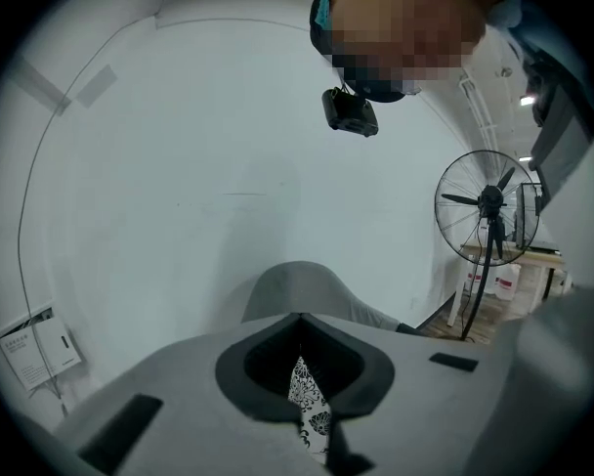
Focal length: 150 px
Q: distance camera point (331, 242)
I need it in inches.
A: about 20.0 in
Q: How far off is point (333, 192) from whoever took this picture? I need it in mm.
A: about 511 mm
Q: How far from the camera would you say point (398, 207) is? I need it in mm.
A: about 652 mm
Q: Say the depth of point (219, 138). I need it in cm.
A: about 37.5 cm
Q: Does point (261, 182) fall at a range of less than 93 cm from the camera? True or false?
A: true
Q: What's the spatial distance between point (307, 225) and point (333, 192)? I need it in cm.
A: about 16.3 cm
